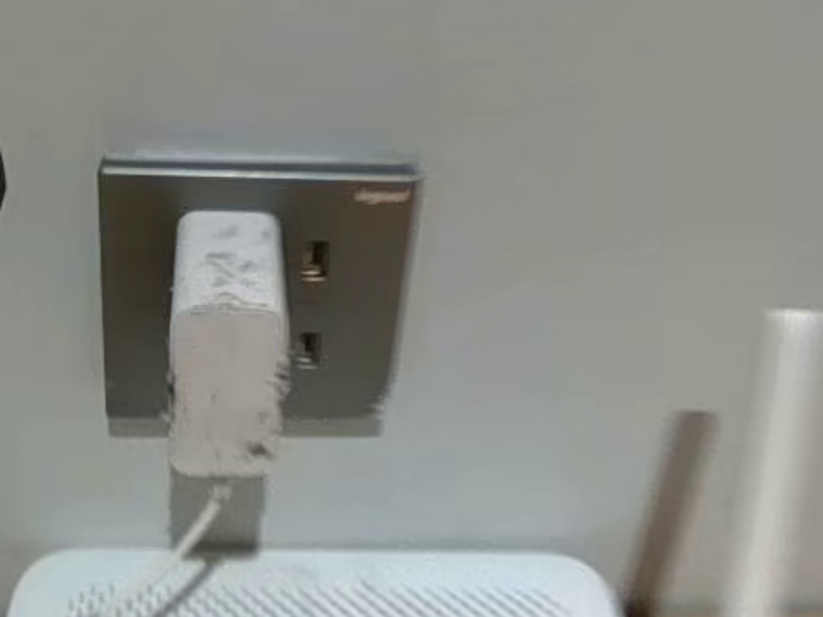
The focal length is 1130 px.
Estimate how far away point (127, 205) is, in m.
0.316
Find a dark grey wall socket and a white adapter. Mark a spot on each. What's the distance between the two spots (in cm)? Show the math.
Dark grey wall socket: at (340, 205), depth ≈ 32.3 cm
White adapter: at (226, 309), depth ≈ 29.5 cm
Gap across the image ≈ 4.1 cm
Depth gap = 32.3 − 29.5 = 2.8 cm
Straight-line distance = √(gap across the image² + depth gap²) = √(4.1² + 2.8²) = 5.0 cm
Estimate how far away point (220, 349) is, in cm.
29.9
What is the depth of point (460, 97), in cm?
31.7
